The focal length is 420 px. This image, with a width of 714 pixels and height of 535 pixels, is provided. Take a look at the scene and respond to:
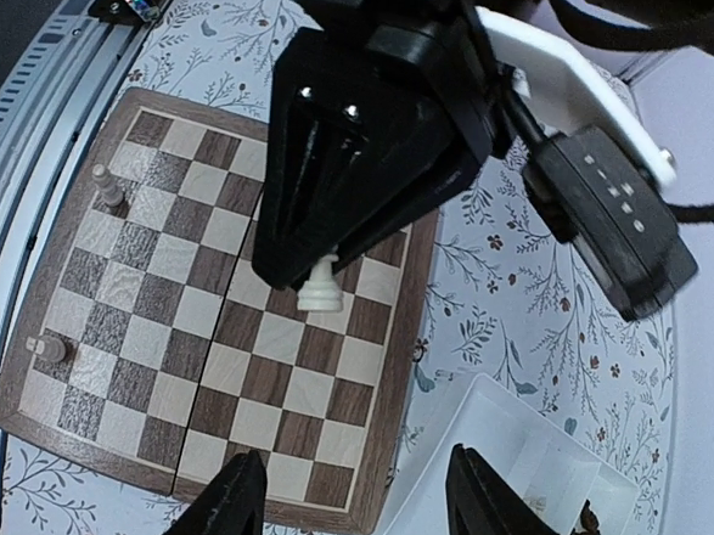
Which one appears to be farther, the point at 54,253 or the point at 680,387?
the point at 680,387

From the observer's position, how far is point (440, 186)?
134mm

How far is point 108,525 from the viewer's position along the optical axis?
0.730 ft

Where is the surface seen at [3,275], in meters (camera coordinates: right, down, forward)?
(-0.276, 0.008, 0.242)

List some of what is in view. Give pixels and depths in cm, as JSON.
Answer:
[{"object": "tray", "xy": [529, 457], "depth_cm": 31.7}]

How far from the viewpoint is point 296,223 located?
0.144 meters

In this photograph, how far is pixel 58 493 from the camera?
0.217 metres

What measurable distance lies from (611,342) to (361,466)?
31.9 cm

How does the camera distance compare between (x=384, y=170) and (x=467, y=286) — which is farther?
(x=467, y=286)

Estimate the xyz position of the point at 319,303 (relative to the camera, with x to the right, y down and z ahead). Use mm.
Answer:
(-12, 12, 137)

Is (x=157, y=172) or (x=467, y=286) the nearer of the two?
(x=157, y=172)

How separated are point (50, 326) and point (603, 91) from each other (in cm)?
31.8

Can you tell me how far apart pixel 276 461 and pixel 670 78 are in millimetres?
807

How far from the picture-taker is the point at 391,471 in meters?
0.298

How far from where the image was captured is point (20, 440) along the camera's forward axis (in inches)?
8.52

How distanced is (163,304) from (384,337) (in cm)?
15.8

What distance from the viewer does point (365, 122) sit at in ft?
0.372

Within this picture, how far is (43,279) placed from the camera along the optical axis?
233mm
